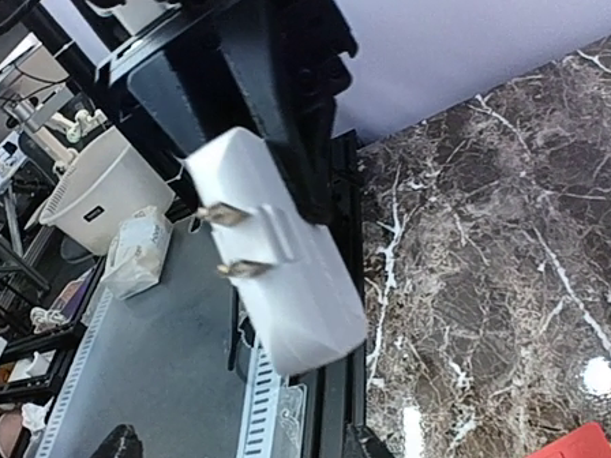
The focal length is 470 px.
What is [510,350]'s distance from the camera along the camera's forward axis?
0.340m

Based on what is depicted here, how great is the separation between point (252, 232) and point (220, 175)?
18 mm

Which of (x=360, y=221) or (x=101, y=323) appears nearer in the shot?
(x=360, y=221)

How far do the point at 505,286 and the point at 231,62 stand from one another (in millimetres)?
328

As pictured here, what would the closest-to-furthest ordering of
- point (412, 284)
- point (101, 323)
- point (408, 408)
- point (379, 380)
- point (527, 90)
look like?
point (408, 408), point (379, 380), point (412, 284), point (527, 90), point (101, 323)

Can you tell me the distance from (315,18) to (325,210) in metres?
0.088

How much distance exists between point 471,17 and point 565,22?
139mm

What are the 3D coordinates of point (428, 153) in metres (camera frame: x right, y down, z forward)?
(0.156, -0.093, 0.568)

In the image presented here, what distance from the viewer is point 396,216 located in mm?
524

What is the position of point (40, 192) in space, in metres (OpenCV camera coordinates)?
(-2.233, -0.297, 3.502)

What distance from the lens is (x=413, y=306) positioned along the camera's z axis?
426 millimetres

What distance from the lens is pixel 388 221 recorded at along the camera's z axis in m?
0.526

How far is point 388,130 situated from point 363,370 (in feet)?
1.305

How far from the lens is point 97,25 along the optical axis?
0.453 m

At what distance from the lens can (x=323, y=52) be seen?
0.187 metres

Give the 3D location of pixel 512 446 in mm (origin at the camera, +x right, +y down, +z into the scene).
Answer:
(150, 152, 287)

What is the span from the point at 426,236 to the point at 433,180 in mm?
86

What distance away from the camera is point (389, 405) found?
1.199ft

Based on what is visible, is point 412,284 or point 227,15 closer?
point 227,15

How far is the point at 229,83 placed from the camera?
177mm

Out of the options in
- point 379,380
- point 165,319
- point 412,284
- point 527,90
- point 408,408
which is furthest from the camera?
point 165,319

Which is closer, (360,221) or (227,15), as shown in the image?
(227,15)

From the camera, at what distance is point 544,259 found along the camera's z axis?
0.377m
